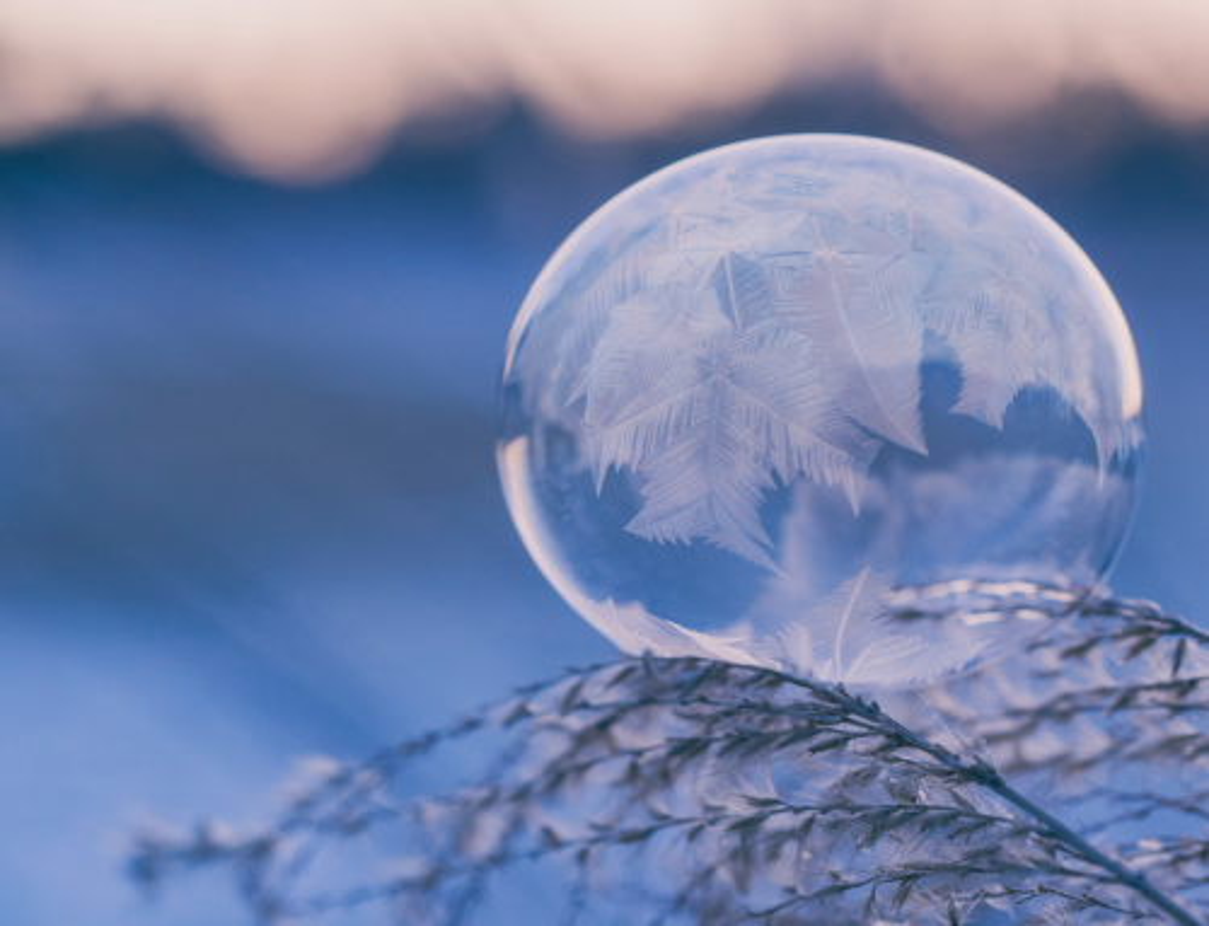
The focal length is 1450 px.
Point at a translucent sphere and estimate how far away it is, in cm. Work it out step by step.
Position in the image: (823, 412)
Edge pixels: (504, 397), (1142, 436)
Apparent size = √((1142 − 504)² + (436 − 397)²) = 639 px
Physical size ≈ 6.0 cm
Distance = focal length × physical size / apparent size = 1450 × 6.0 / 639 = 13.6 cm
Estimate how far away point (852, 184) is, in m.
0.141
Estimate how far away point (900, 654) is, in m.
0.142
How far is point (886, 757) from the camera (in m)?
0.123
